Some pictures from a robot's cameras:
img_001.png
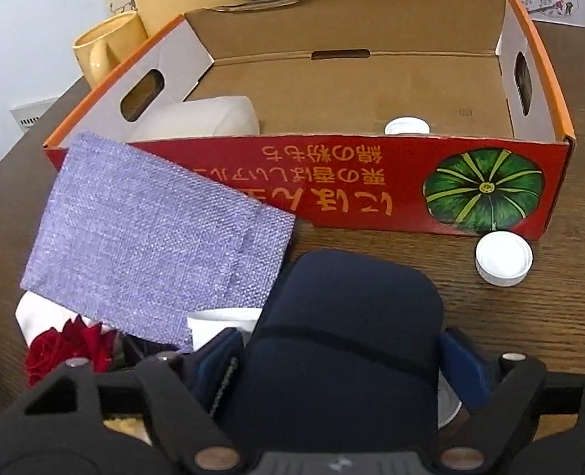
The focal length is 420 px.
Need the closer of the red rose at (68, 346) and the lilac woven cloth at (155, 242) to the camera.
red rose
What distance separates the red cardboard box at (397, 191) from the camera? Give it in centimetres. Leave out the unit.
20.2
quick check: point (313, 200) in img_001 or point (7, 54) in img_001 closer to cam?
point (313, 200) in img_001
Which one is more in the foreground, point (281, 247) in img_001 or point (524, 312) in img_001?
point (524, 312) in img_001
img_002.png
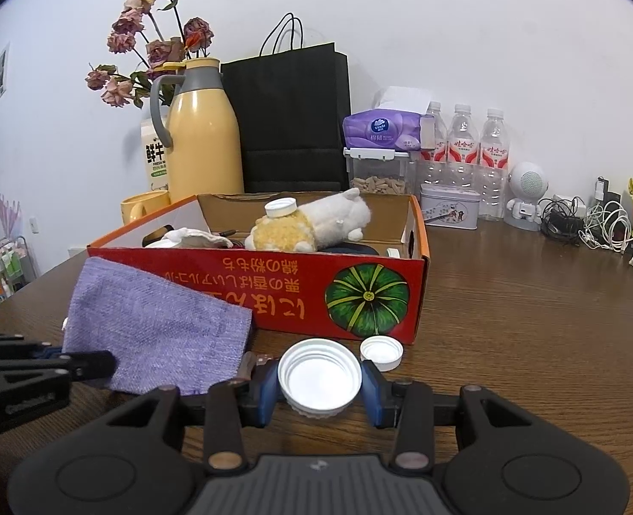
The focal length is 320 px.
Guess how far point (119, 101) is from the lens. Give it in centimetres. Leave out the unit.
51.4
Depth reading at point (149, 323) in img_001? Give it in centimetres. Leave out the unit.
20.3
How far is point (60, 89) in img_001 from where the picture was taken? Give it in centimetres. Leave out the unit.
96.8
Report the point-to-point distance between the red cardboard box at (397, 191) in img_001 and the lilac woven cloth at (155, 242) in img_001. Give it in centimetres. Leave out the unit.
12.7
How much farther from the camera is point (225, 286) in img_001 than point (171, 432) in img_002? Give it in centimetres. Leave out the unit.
14.2
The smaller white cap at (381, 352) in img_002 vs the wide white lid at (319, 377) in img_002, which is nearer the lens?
wide white lid
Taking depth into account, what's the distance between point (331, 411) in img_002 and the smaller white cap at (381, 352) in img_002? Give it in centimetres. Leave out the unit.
9.7
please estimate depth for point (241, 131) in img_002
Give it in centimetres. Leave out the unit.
59.7
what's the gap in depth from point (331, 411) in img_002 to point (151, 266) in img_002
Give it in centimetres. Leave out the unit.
13.4
